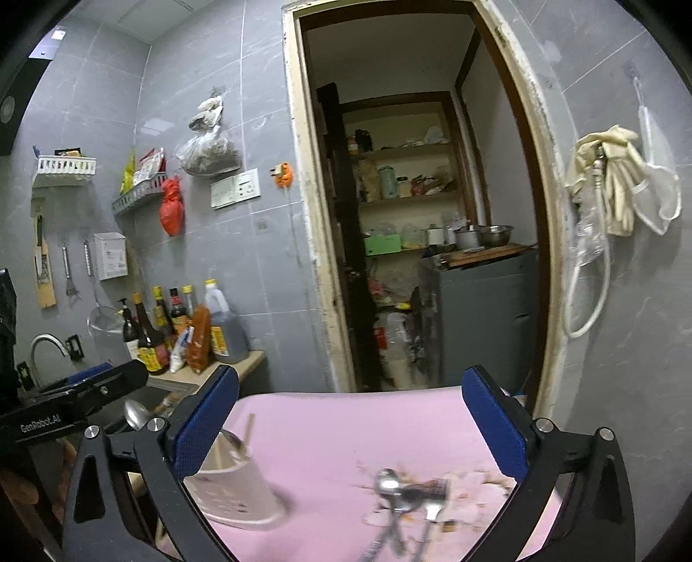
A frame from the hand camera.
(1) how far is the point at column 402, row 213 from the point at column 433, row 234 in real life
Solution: It comes to 12.1 in.
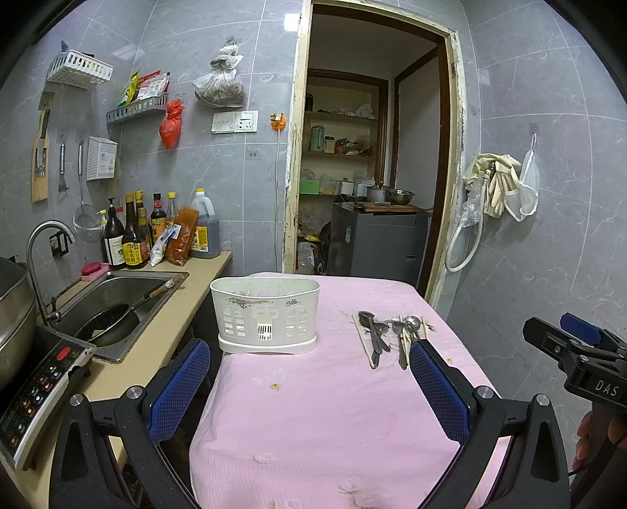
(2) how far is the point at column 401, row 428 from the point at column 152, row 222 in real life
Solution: It comes to 39.0 in.
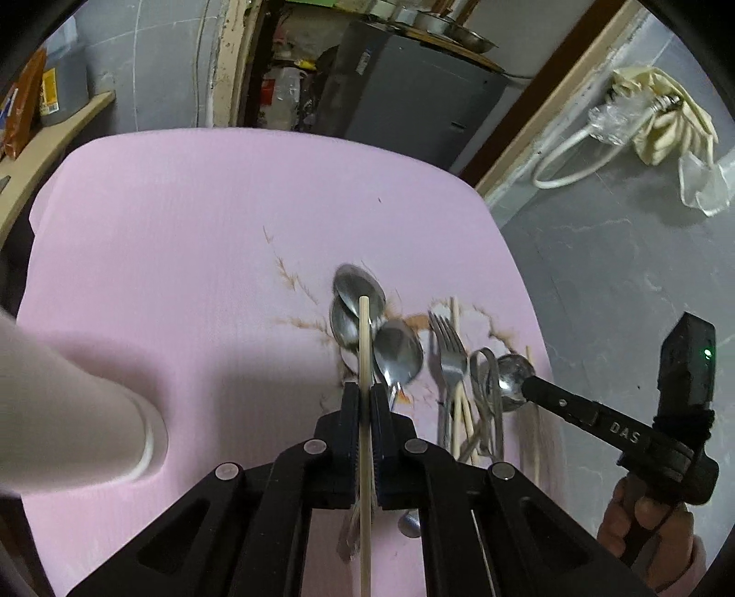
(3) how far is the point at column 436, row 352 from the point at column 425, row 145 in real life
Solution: It comes to 39.8 in.
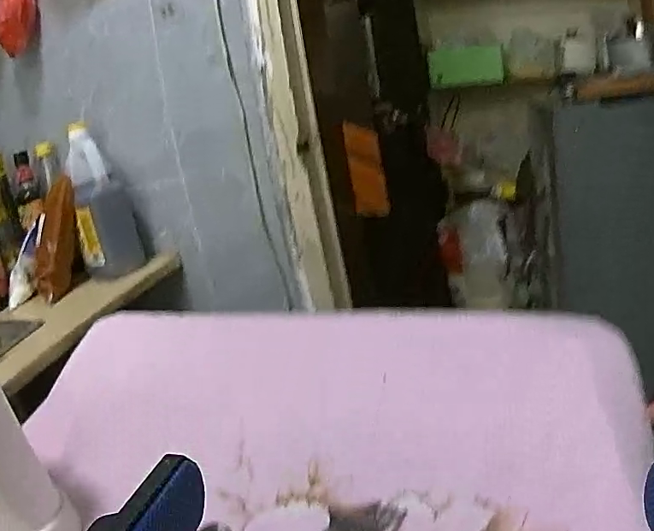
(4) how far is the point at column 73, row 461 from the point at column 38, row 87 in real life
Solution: It comes to 29.7 in.
